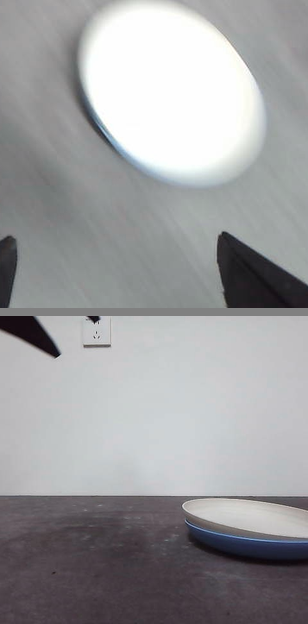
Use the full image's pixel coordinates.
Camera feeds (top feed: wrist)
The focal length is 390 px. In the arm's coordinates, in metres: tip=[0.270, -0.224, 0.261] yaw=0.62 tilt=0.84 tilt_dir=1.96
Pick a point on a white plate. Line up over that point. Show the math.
White plate: pixel (170, 91)
Where the gripper would land: (52, 307)
Gap right in the image ≈ 0.115 m
Gap up in the image ≈ 0.225 m
Image right, in the arm's axes = (cos(yaw), sin(yaw)) = (cos(0.62), sin(0.62)) = (0.814, 0.581)
Image up, in the arm's axes = (-sin(yaw), cos(yaw)) = (-0.581, 0.814)
Move = gap right · image right + gap up · image up = 0.115 · (0.814, 0.581) + 0.225 · (-0.581, 0.814) = (-0.037, 0.250) m
Target = tip + move = (0.270, -0.224) + (-0.037, 0.250) = (0.233, 0.026) m
Distance to move = √((-0.037)² + 0.250²) = 0.253 m
Lined up before the move (within 0.02 m)? 0.253 ≥ 0.02, so no
